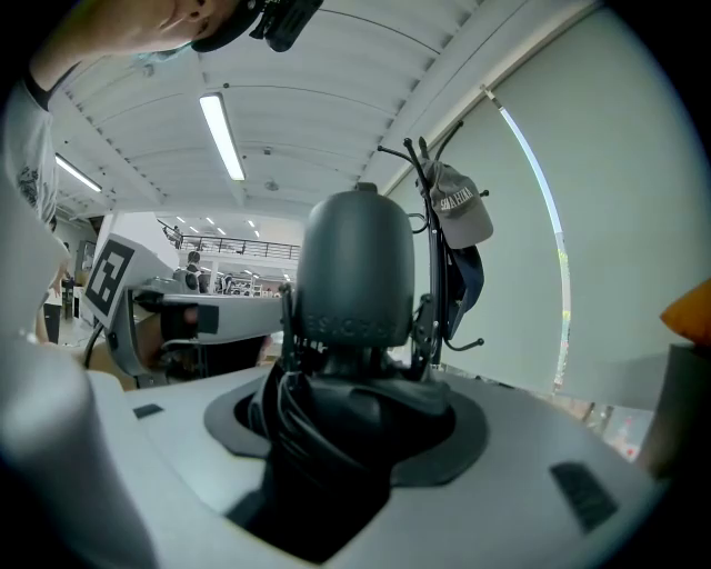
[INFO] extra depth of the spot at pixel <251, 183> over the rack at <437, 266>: 1.85 meters
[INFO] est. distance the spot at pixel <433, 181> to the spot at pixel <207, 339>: 0.50 meters
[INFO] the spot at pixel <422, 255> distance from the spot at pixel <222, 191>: 3.33 meters
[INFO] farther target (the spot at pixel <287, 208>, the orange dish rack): no orange dish rack in this image
